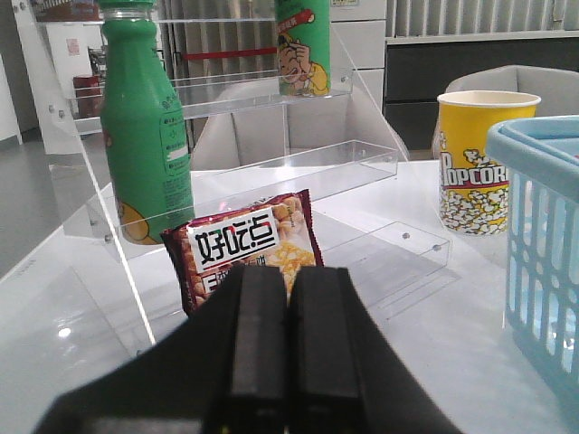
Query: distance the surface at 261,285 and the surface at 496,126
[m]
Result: 0.33 m
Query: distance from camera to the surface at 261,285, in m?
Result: 0.10 m
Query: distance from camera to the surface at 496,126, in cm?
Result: 37 cm
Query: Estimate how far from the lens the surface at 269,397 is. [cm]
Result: 7 cm
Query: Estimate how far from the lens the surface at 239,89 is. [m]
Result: 0.51 m
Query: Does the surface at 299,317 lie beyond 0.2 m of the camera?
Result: no
